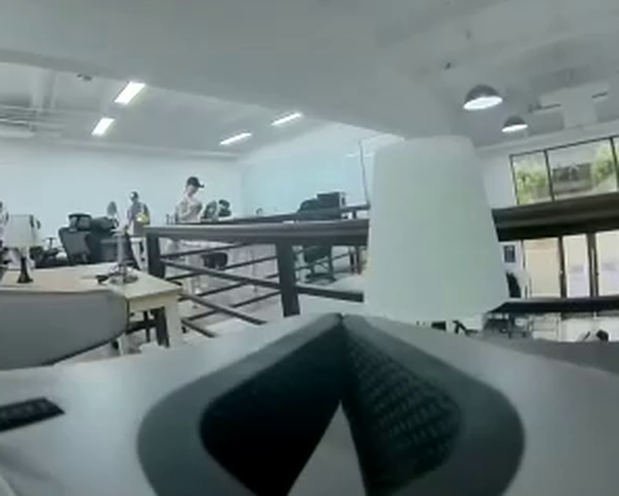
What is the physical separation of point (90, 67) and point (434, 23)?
3.710 m

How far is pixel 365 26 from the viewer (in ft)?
10.621

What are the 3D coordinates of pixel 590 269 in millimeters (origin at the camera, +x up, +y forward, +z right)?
(-796, 5010, 5471)

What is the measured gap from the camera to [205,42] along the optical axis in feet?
6.968

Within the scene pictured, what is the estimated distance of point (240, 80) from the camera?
2434 mm

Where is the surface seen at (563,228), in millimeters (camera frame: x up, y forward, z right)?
(10, 511, 493)

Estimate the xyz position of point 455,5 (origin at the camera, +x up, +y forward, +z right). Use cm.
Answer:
(277.5, 269.6, 172.0)

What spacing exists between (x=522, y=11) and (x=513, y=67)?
4.497 ft

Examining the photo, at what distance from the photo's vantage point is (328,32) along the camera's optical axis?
2.963m

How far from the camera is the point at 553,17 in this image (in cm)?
261.9

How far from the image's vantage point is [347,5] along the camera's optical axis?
2812 mm

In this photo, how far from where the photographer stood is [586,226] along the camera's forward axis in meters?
0.481

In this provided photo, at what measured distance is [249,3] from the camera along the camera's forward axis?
7.418ft

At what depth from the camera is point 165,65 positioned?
197.2 cm
